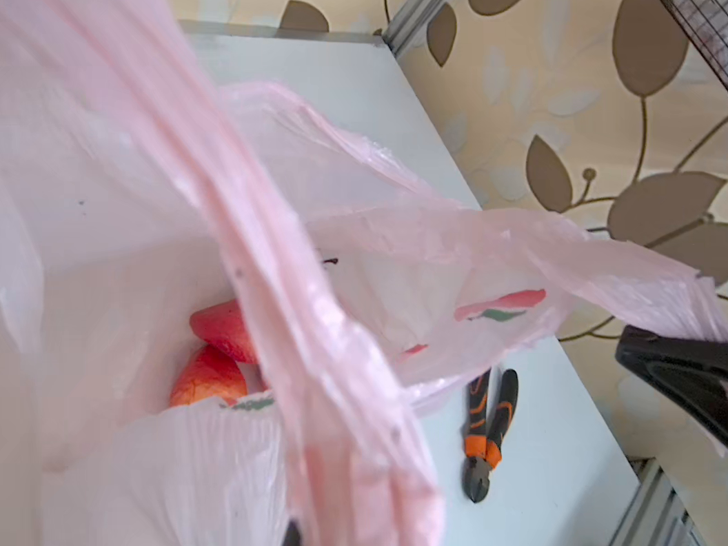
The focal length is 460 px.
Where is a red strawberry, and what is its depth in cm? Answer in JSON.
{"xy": [211, 375], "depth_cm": 33.5}
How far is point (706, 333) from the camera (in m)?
0.18
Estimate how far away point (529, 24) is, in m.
0.65
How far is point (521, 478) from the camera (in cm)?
50.6
